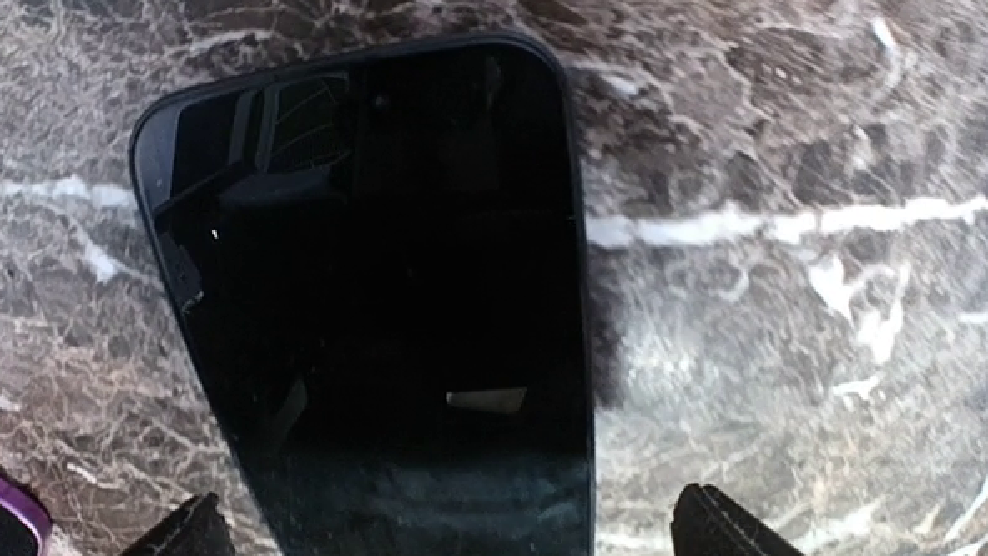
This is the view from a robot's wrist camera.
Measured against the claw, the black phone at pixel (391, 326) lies left.
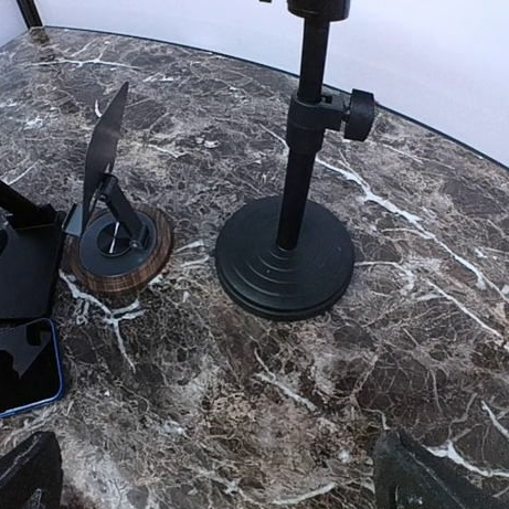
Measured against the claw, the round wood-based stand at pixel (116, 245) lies left.
